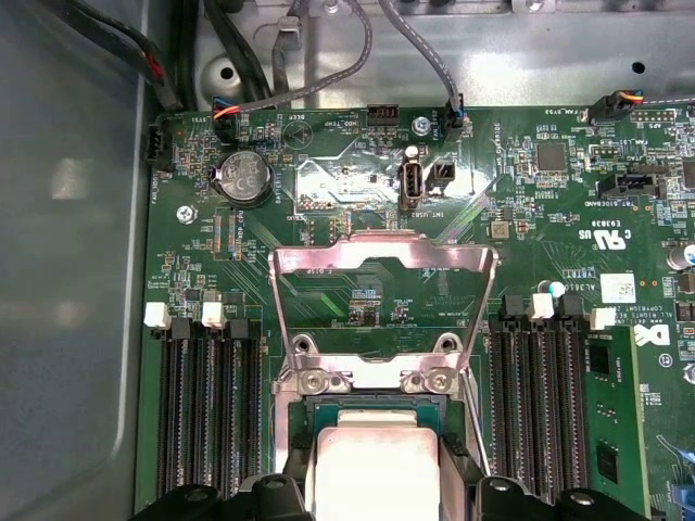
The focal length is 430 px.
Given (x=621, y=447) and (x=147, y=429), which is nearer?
(x=621, y=447)

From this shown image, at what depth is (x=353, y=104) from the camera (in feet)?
0.620

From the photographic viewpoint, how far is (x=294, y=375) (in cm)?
16.0

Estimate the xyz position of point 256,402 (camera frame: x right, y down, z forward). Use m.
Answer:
(-0.033, 0.051, 0.160)

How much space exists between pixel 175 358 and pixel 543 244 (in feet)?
0.485

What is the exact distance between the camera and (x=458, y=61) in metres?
0.191

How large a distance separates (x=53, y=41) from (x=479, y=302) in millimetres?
162

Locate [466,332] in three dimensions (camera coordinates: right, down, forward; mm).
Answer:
(46, 25, 164)

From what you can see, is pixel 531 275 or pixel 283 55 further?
pixel 283 55

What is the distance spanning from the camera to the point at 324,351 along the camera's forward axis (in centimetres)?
16.2

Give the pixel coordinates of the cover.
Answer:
(380, 248)

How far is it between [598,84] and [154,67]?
0.186 metres

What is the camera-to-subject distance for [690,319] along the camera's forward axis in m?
0.162

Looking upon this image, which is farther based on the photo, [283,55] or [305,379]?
[283,55]

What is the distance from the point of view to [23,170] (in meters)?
0.111

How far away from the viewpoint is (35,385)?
115 millimetres

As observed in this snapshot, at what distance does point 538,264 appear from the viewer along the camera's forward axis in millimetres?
167

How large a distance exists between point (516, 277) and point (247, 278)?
0.343ft
